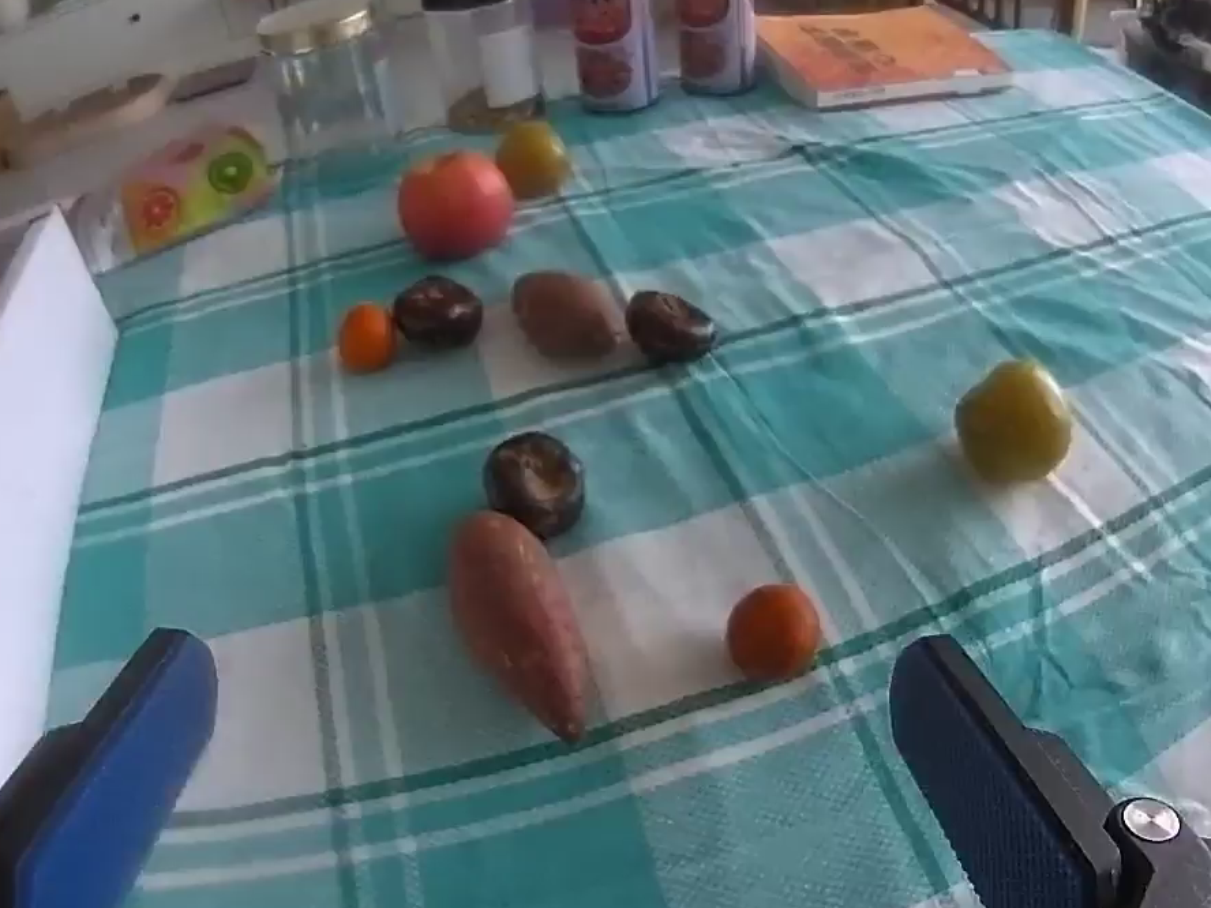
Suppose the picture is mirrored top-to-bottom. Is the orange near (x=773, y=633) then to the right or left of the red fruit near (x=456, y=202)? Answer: right
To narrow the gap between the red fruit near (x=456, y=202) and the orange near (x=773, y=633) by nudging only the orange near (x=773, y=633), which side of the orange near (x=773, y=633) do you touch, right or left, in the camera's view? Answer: right
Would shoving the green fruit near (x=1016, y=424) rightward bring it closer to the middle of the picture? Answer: no
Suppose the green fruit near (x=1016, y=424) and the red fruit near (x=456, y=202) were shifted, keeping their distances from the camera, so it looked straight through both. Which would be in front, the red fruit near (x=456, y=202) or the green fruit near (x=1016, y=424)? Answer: the green fruit
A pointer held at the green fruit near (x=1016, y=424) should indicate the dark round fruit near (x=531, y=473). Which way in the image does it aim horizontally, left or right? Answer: left
